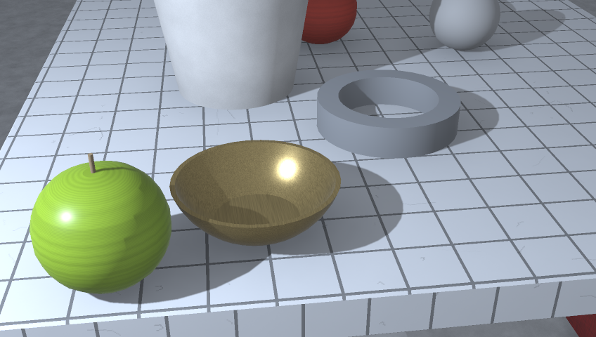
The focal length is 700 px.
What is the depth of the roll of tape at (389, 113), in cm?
51.6
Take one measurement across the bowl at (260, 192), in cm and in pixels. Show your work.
Actual size ≈ 9.5 cm
Endpoints: (171, 192), (337, 192)
Apparent size = 337 − 171 = 166 px
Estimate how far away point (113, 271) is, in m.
0.34
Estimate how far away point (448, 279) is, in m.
0.38
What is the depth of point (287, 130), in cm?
53.2
